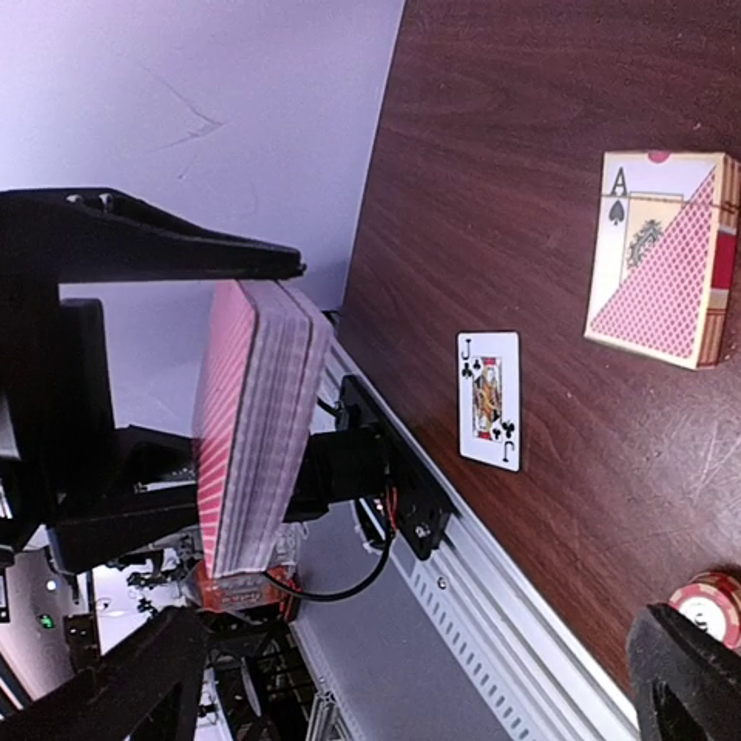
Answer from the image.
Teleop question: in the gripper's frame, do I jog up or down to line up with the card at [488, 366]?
down

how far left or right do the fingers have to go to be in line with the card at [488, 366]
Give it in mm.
50 millimetres right

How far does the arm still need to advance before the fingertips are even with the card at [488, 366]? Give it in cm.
25 centimetres

